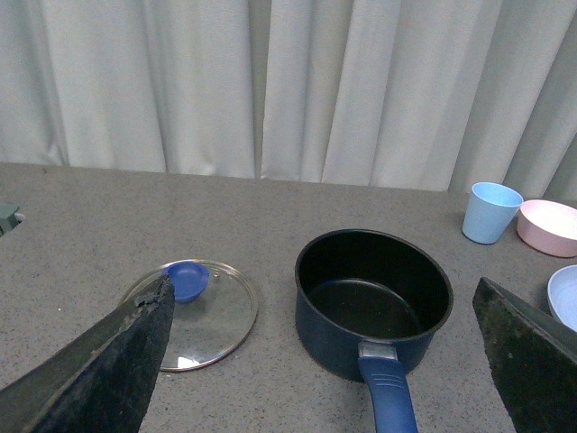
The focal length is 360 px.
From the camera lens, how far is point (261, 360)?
387 millimetres

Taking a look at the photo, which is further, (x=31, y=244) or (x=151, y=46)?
(x=151, y=46)

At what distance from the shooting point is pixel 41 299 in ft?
1.441

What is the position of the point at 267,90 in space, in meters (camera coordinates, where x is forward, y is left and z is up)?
(0.616, 0.036, 0.226)

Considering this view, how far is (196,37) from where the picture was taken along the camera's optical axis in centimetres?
59.2

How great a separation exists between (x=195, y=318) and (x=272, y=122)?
378 millimetres

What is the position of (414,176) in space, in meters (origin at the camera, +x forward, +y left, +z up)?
(0.722, -0.253, 0.093)

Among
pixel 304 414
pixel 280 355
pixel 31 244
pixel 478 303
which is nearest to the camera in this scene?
pixel 478 303

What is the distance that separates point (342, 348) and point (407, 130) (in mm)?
469

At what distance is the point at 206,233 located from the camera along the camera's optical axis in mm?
573

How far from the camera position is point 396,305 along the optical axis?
1.498 ft

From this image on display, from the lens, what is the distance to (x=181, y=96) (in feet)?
2.134

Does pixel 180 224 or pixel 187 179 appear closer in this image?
pixel 180 224

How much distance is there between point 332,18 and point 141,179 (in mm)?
453

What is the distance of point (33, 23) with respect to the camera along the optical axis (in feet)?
1.985

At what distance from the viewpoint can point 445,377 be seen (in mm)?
383

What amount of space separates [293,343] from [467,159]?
1.802ft

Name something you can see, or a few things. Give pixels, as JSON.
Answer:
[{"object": "glass lid", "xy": [217, 315]}]
